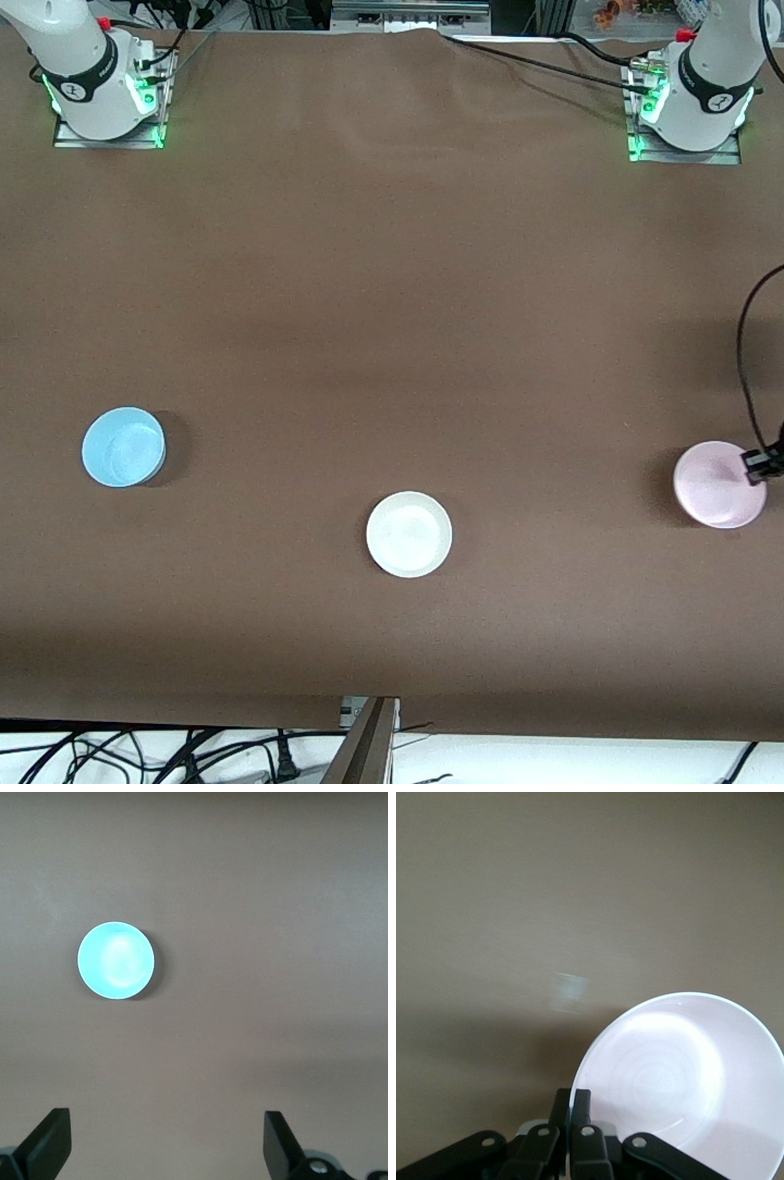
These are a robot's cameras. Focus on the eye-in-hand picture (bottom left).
The horizontal and vertical correction to target the blue bowl located at (116, 959) is 11.2 centimeters left and 7.7 centimeters up.
Moving straight along its axis, the tool tip reaches the level of the blue bowl located at (116, 959) after 40.1 centimeters.
